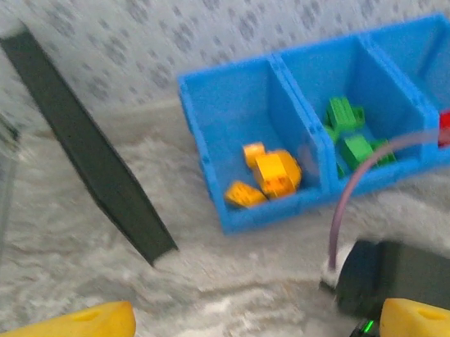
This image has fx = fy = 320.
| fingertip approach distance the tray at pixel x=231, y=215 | 298 mm |
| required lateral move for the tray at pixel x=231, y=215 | Left |
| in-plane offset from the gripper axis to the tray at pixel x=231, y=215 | 31 mm to the left, 129 mm down |
